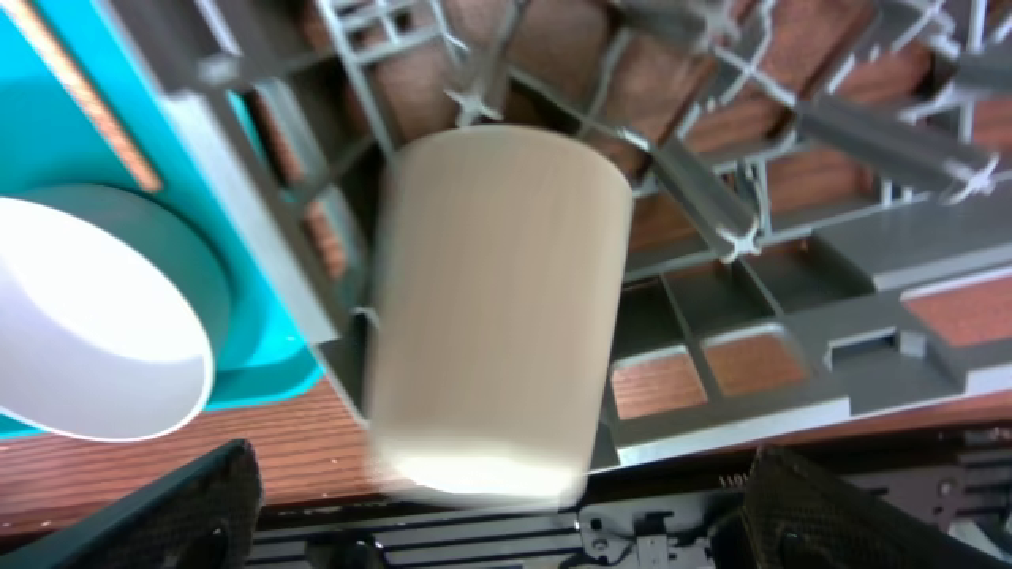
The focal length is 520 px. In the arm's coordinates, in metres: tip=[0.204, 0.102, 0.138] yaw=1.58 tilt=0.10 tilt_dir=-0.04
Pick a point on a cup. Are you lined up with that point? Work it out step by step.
Cup: pixel (498, 301)
Going straight down, the gripper lands at: (502, 380)
Error right in the image ≈ -0.001 m
Error up in the image ≈ 0.012 m
Image right, in the arm's axes = (cos(yaw), sin(yaw)) = (cos(1.58), sin(1.58)) = (-0.009, 1.000)
Image up, in the arm's axes = (-sin(yaw), cos(yaw)) = (-1.000, -0.009)
Move = error right × image right + error up × image up = -0.001 × (-0.009, 1.000) + 0.012 × (-1.000, -0.009) = (-0.012, -0.001) m
New position = tip + move = (0.204, 0.102) + (-0.012, -0.001) = (0.192, 0.101) m
Length of the move = √((-0.012)² + (-0.001)²) = 0.012 m
Lined up (within 0.02 m)? 0.012 < 0.02, so yes
